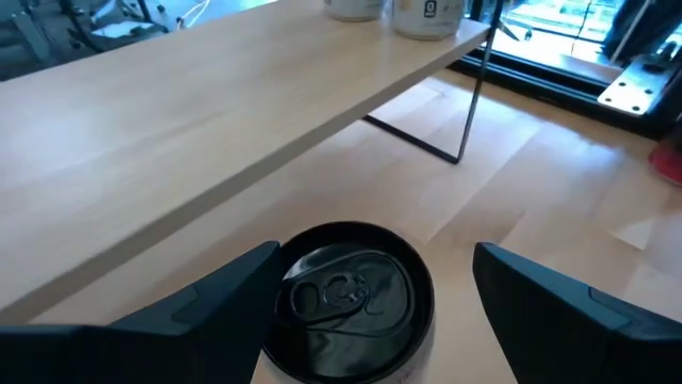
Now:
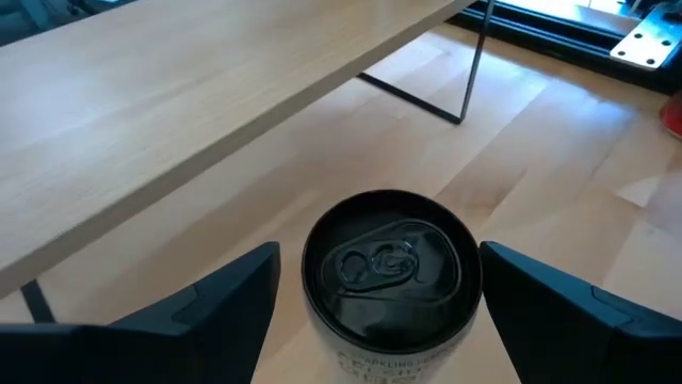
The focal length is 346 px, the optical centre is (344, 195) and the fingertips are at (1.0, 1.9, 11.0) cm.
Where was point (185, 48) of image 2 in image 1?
[188, 87]
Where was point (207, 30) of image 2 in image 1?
[210, 70]
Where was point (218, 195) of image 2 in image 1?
[216, 231]
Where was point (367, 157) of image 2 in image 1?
[365, 195]
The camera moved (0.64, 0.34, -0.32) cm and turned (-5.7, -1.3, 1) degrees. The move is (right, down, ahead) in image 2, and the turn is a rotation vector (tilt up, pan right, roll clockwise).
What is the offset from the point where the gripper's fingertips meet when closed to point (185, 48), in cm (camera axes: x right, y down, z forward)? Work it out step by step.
Same point in image 1: (188, 87)
Lens distortion: small
Without the rotation = (188, 87) rotated by (5.7, 1.3, -1) degrees = (190, 52)
Parallax in x = 190 - 185 = 5 px, too small to triangulate
Estimated depth ~ 21.6 cm
Right of the camera = (x - centre x) * depth / focal length = (185 - 344) * 21.6 / 346 = -9.9 cm
Down from the camera = (y - centre y) * depth / focal length = (48 - 195) * 21.6 / 346 = -9.2 cm
Offset = (right, down, depth) - fingertips = (-9.9, -9.2, 21.6) - (1.0, 1.9, 11.0) = (-10.9, -11.1, 10.6) cm
Between the fingers? no
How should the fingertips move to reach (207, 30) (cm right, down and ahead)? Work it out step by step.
Same point in image 1: (210, 70)
Lens distortion: small
Without the rotation = (210, 70) rotated by (5.7, 1.3, -1) degrees = (211, 33)
Parallax in x = 211 - 207 = 4 px, too small to triangulate
Estimated depth ~ 23.0 cm
Right of the camera ~ -9.2 cm
Down from the camera ~ -11.1 cm
Offset = (right, down, depth) - fingertips = (-9.2, -11.1, 23.0) - (1.0, 1.9, 11.0) = (-10.2, -13.0, 12.0) cm
Between the fingers? no
